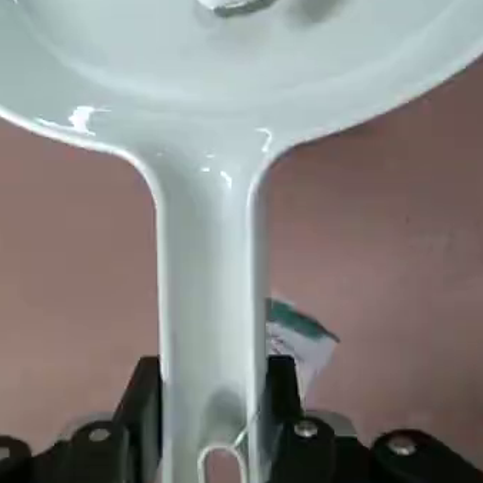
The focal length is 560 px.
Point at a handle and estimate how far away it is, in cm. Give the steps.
Location: (206, 190)
Edges: (204, 147), (219, 448)
Apparent size = √((219 - 204)² + (448 - 147)²) = 301 px
Actual size ≈ 8.1 cm
Depth = focal length · actual size / apparent size = 560 · 8.1 / 301 = 15.1 cm
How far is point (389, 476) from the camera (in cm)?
9.8
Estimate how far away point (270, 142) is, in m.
0.154
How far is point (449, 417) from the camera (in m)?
0.312
